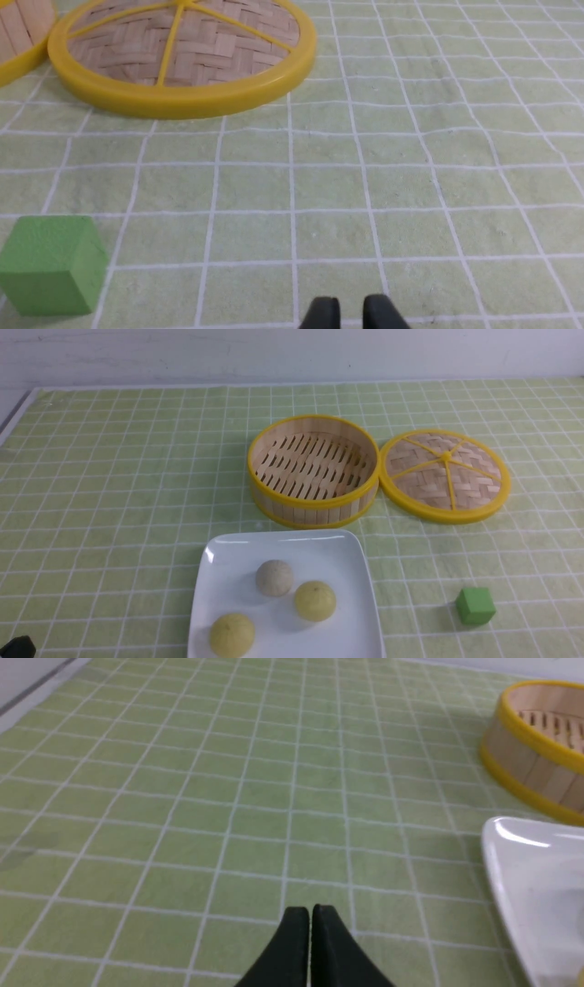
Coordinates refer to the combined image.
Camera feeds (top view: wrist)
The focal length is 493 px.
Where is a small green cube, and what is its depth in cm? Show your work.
Position in the image: (48, 264)
Edges: (50, 215), (50, 316)
Span in the image = 316 − 215 = 101 px
Real span ≈ 4.8 cm
Distance = focal length × real span ÷ span in the image = 493 × 4.8 ÷ 101 = 23.4 cm
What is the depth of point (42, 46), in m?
0.414
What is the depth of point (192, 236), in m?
0.283
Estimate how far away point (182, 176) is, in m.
0.319
